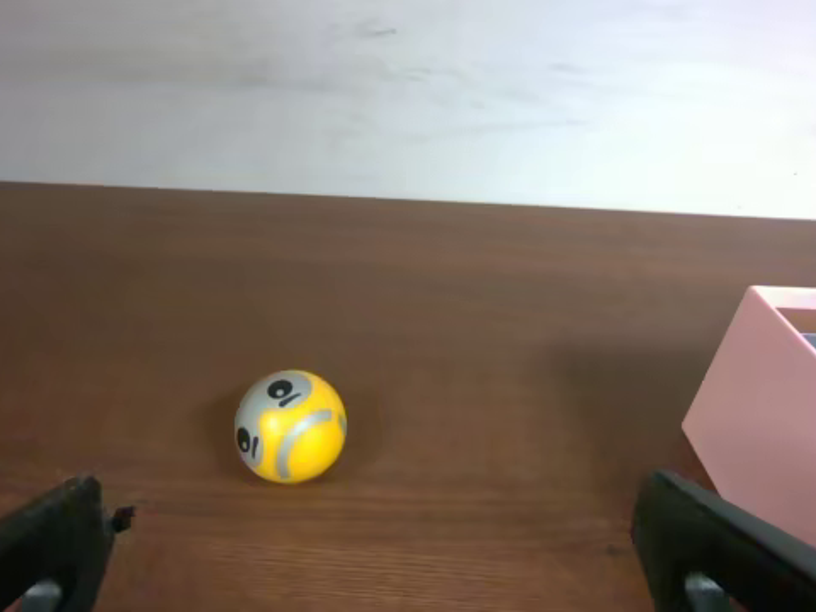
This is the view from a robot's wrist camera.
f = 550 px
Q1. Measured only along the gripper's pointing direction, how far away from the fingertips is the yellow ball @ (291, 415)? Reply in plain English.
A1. Estimated 15.2 cm.

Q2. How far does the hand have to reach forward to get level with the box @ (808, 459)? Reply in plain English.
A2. 11.2 cm more.

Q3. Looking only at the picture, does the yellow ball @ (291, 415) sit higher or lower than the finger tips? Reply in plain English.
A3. The yellow ball @ (291, 415) is higher in the picture.

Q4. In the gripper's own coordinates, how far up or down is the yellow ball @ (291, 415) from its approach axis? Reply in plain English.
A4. You'd move 9.7 cm down.

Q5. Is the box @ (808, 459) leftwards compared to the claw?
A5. no

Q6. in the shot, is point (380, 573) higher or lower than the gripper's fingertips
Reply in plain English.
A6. Point (380, 573) is lower in the shot.

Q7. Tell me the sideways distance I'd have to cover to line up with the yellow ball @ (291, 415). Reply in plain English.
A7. 4.3 cm left, approximately.

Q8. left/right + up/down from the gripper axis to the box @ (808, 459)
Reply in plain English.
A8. It's 18.6 cm right and 9.0 cm down.

